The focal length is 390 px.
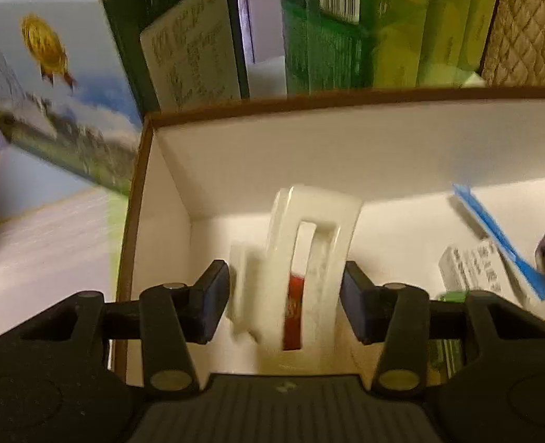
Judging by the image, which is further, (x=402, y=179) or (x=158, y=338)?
(x=402, y=179)

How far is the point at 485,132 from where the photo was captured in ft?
0.822

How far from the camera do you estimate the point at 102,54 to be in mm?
184

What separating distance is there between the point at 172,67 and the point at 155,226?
0.325ft

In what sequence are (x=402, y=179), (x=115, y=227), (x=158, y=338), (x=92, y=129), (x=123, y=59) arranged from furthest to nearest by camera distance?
(x=115, y=227) → (x=402, y=179) → (x=92, y=129) → (x=123, y=59) → (x=158, y=338)

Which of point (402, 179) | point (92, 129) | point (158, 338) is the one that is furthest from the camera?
point (402, 179)

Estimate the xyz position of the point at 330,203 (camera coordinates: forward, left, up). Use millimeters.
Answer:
(156, -23, 7)

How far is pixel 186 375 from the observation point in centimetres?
6.6

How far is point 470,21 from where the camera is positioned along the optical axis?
0.315m

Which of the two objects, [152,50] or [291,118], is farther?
[291,118]

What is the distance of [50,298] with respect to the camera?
0.287 meters

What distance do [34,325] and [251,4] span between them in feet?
3.996

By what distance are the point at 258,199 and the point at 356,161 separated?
8.0 cm

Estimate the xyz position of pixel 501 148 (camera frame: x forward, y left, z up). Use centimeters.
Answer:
(26.7, -18.2, 5.3)

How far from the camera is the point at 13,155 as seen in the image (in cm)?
37.9

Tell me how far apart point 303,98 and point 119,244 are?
0.198 metres

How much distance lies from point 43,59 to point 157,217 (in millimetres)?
134

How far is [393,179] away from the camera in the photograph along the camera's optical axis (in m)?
0.291

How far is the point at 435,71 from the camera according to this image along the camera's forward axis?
32.9cm

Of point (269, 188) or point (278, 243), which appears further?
point (269, 188)

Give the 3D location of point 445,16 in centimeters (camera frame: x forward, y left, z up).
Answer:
(27.8, -15.0, 17.3)

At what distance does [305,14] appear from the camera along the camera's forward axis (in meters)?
0.254

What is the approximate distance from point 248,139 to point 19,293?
0.805ft
